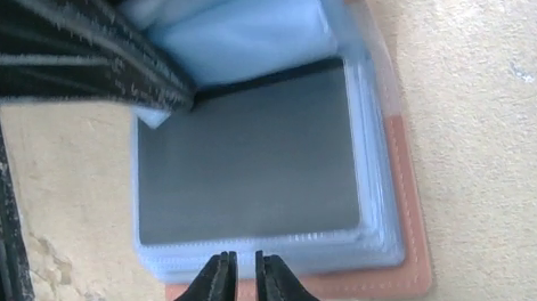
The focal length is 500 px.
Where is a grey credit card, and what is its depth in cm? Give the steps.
Location: (245, 167)
Endpoints: (236, 91), (250, 237)
Apparent size = √((250 - 236)² + (237 - 91)²) = 147 px
Physical size ≈ 5.0 cm
Depth = focal length · physical size / apparent size = 500 · 5.0 / 147 = 17.0 cm
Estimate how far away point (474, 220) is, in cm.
15.5
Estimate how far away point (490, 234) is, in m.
0.153
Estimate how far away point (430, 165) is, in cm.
16.1
